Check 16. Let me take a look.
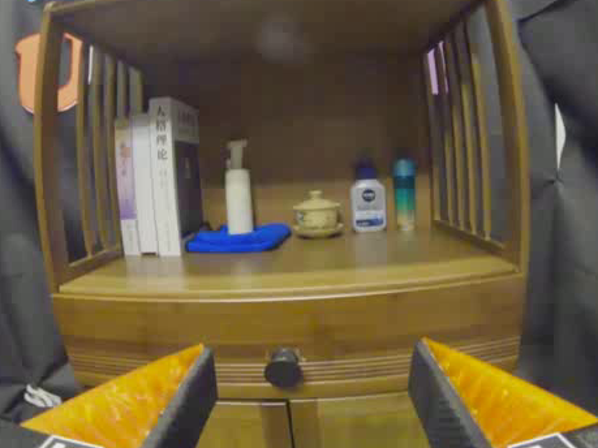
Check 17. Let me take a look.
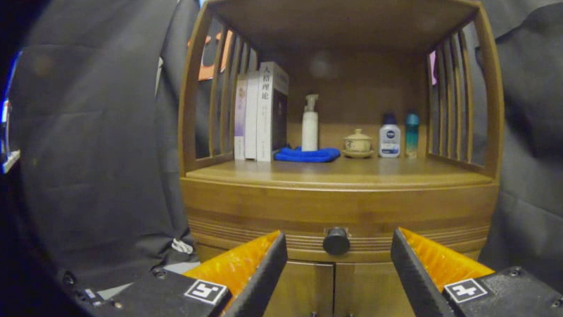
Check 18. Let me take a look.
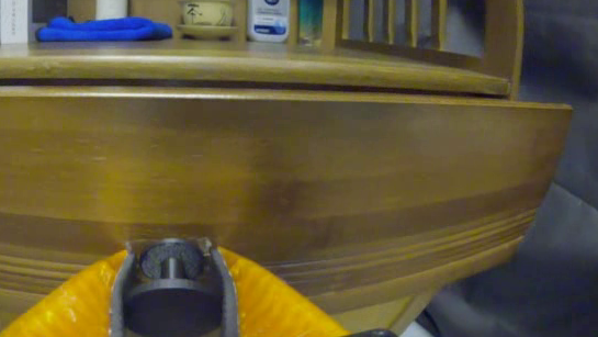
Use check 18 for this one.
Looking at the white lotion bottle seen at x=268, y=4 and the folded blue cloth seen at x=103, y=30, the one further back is the white lotion bottle.
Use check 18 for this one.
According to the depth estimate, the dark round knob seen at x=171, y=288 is 4.0 inches from the camera.
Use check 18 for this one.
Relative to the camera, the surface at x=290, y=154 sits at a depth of 5.6 inches.
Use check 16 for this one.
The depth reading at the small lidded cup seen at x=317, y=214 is 27.1 inches.
